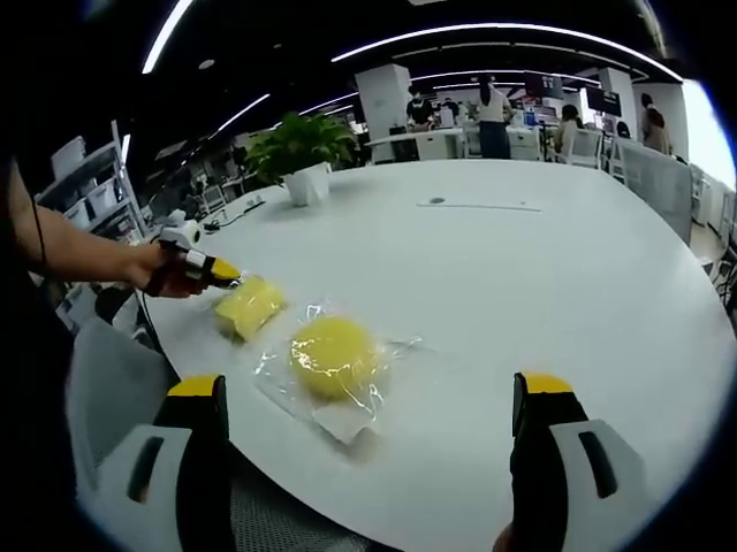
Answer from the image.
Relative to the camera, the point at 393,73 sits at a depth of three thousand four hundred eighty millimetres.
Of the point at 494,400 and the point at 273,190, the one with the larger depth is the point at 273,190.
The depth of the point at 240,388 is two hundred twenty-four millimetres.
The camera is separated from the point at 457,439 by one hundred forty-three millimetres.
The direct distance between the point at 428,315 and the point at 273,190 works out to one thousand four hundred three millimetres.
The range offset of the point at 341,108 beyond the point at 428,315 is four thousand five hundred forty-four millimetres.
